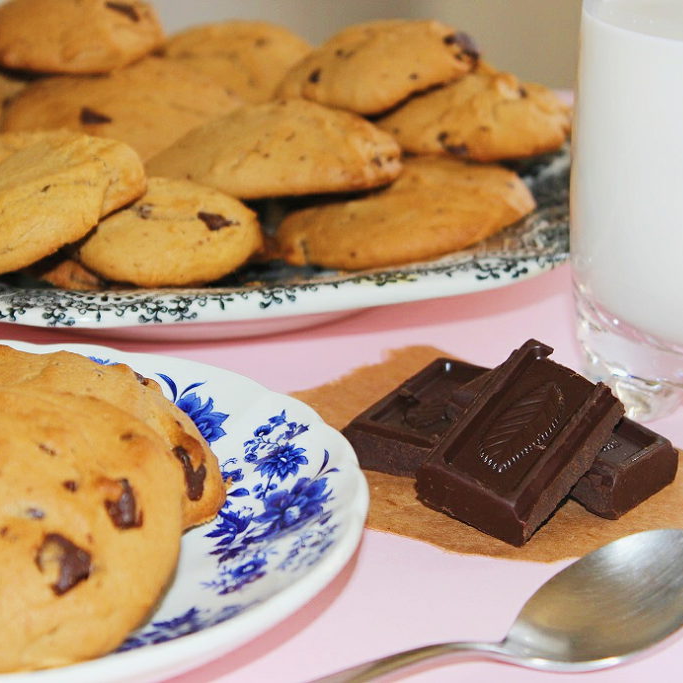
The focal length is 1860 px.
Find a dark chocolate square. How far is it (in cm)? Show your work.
Pixel: (517, 446)
Edge pixels: (450, 514), (585, 379)
Apparent size = √((585 - 450)² + (514 - 379)²) = 191 px
Real size ≈ 4.3 cm
Depth = focal length · real size / apparent size = 1860 · 4.3 / 191 = 41.9 cm
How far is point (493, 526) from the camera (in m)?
0.411
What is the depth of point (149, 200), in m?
0.524
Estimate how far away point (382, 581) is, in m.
0.405
